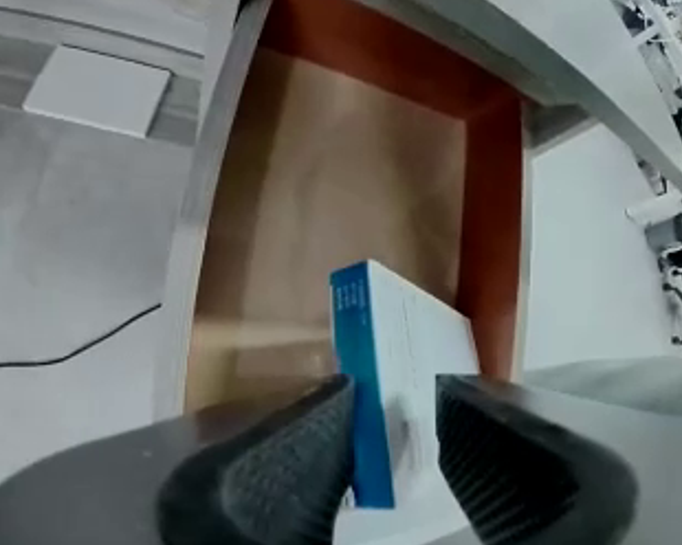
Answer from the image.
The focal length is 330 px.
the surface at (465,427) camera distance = 3.9 in
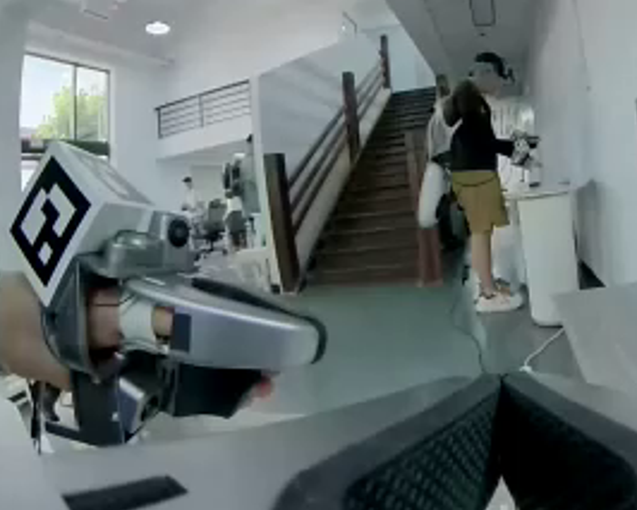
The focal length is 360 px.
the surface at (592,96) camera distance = 56.6 in
